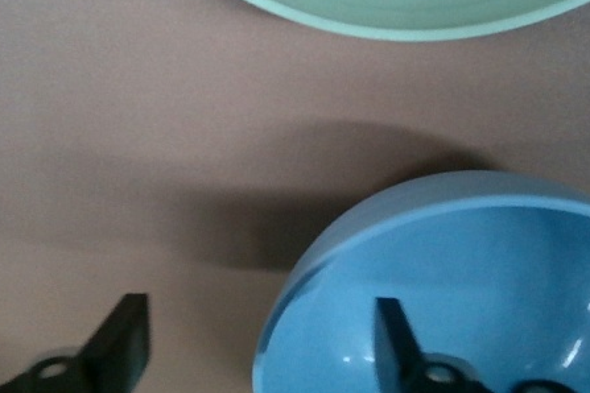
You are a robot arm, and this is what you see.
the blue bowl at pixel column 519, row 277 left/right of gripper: Right.
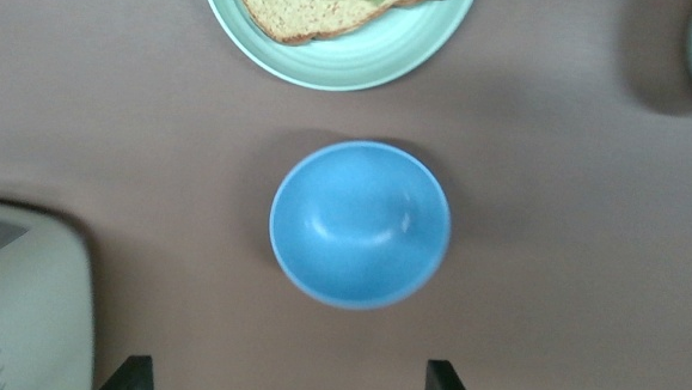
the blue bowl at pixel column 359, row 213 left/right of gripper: Right.
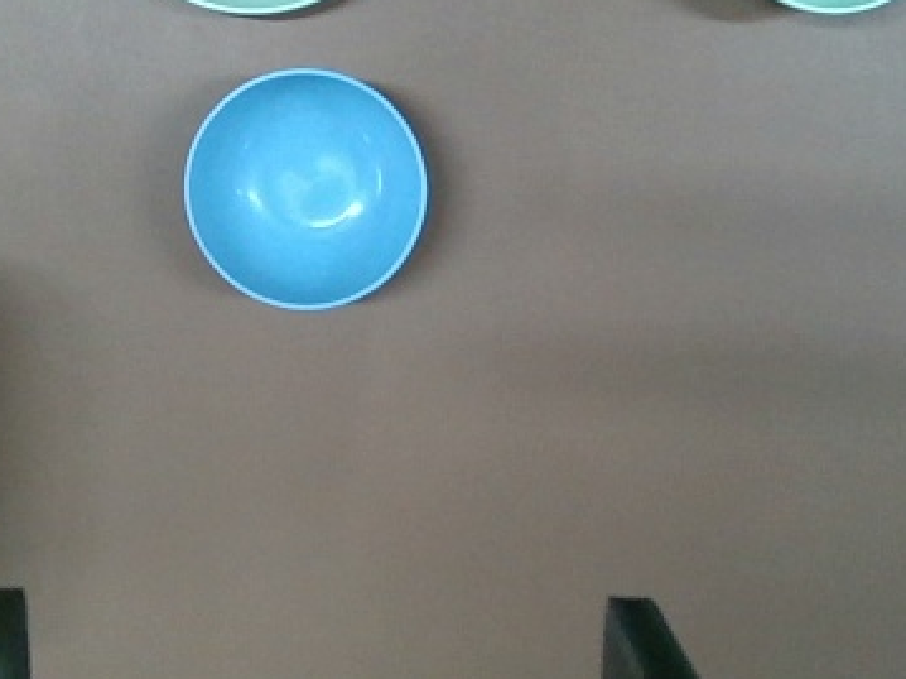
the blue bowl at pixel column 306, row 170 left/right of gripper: Left.
